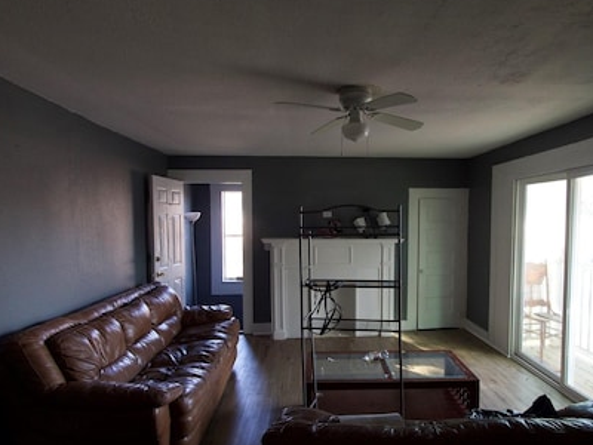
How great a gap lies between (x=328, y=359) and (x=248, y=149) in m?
2.68

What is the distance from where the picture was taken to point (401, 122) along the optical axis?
8.14 feet

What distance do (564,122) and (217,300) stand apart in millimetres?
5565

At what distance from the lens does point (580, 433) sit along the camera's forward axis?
1.14 metres

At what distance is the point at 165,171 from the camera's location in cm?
524

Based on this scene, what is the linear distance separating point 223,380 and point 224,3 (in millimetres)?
2741

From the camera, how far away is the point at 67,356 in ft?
7.86

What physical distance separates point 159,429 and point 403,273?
3817 mm

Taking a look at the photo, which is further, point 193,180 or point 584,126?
point 193,180

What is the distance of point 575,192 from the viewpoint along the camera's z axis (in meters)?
3.10

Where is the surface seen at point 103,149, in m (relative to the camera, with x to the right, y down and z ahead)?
(-1.69, -0.64, 3.66)

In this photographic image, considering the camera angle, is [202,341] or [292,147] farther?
[292,147]

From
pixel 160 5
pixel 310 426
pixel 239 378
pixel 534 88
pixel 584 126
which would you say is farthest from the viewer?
pixel 239 378

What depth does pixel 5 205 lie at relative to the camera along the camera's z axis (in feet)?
8.04

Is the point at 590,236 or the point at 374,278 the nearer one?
the point at 590,236

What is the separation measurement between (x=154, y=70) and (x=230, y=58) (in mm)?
496

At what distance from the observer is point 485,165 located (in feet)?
15.3

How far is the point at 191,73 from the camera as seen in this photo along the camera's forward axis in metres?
2.29

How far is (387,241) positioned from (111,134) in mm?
3323

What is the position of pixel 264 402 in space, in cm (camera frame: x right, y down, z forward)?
(-25, 156, 324)

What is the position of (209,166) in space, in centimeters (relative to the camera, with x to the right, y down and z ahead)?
(-112, -72, 530)

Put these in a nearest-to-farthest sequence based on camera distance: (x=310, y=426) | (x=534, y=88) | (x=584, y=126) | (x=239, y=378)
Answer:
(x=310, y=426) → (x=534, y=88) → (x=584, y=126) → (x=239, y=378)

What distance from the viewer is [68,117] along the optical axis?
317 cm
